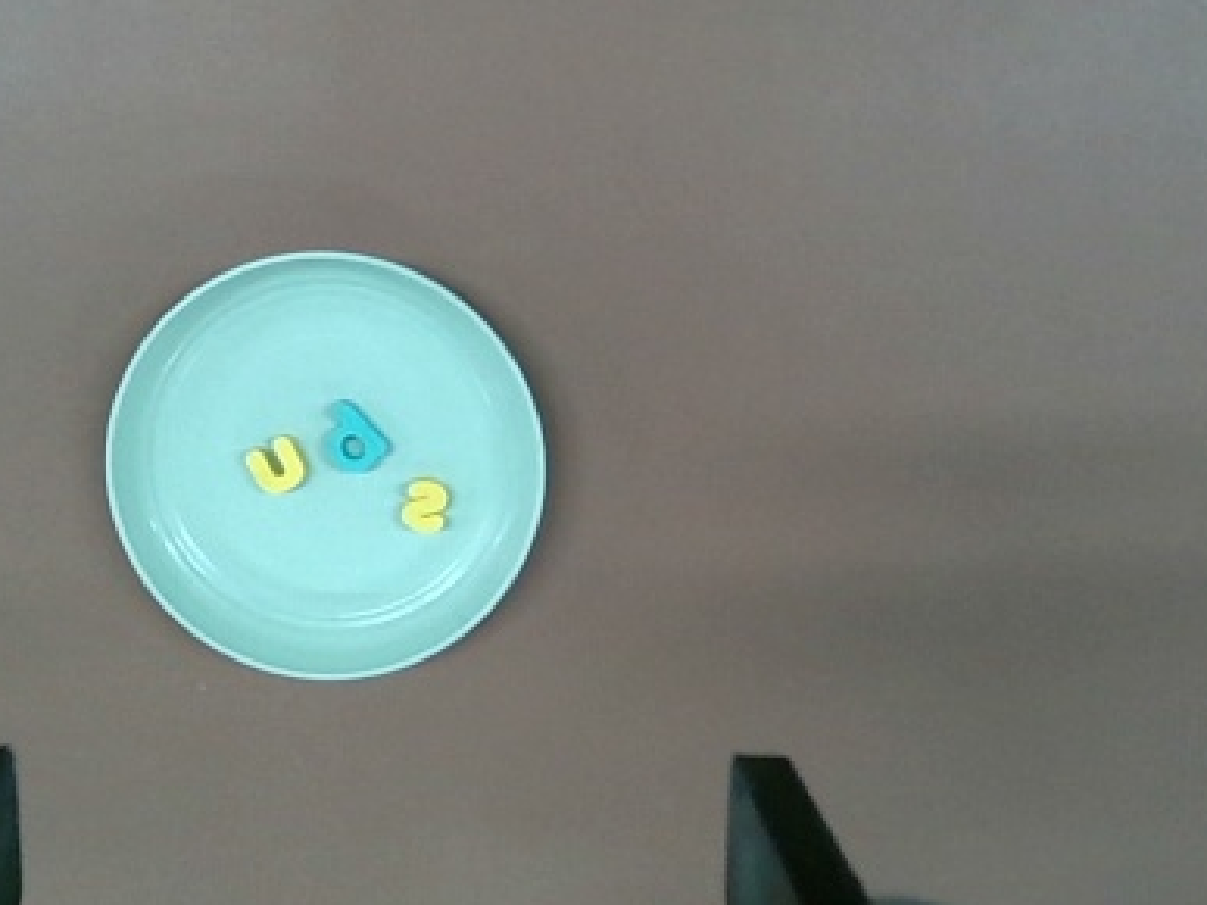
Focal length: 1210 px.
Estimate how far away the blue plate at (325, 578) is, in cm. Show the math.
Actual size ~ 19.9 cm
Edges: (107, 466), (544, 466)
Apparent size = 544 - 107 = 437 px
Depth = focal length * actual size / apparent size = 1210 * 19.9 / 437 = 55.1 cm
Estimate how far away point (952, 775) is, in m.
0.59
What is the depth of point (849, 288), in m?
0.56
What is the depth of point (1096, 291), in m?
0.55
